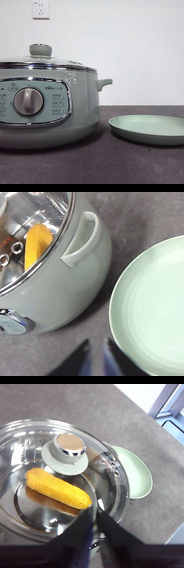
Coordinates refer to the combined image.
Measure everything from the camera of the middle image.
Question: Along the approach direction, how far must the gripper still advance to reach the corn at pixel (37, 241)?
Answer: 280 millimetres.

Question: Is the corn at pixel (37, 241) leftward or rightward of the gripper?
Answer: Left.

